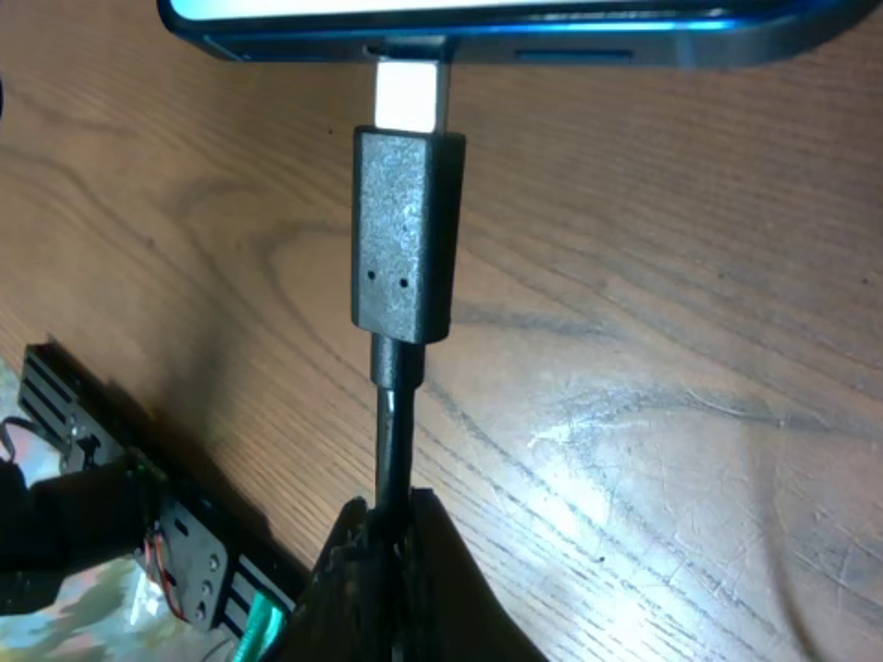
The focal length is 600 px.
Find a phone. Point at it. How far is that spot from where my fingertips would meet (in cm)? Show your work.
Where the fingertips would meet: at (374, 548), depth ≈ 9.5 cm
Phone: at (685, 34), depth ≈ 4.7 cm
Ahead = object depth − fingertip depth = 4.7 − 9.5 = -4.8 cm
Right of the fingertips ≈ 2.5 cm
Down from the fingertips ≈ -5.8 cm
Distance = √(ahead² + right² + down²) = √((-4.8)² + 2.5² + (-5.8)²) = 7.9 cm
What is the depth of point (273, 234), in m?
0.350
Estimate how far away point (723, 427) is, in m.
0.215
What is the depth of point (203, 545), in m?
0.362
